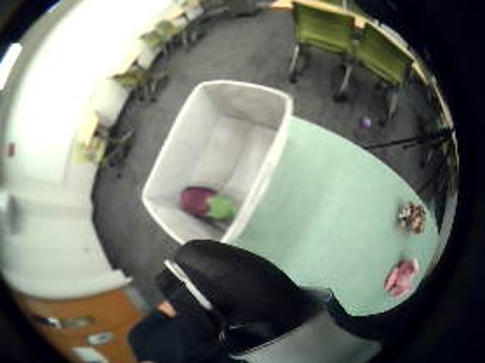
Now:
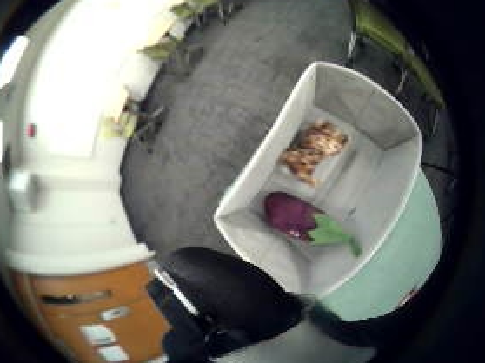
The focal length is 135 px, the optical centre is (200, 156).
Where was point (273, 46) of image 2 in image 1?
[227, 71]
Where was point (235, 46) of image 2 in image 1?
[194, 73]
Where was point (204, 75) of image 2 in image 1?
[167, 102]
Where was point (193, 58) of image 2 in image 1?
[159, 85]
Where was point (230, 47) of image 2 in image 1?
[190, 75]
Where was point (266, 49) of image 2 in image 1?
[221, 74]
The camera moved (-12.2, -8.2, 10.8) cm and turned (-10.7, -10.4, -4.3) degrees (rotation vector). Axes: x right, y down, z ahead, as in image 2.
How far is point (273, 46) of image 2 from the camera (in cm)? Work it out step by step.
Same point in image 1: (227, 71)
Lens distortion: too large to triangulate
Depth by eye ≈ 109.3 cm
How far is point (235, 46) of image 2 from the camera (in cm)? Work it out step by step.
Same point in image 1: (194, 73)
Lens distortion: too large to triangulate
Depth by eye ≈ 135.1 cm
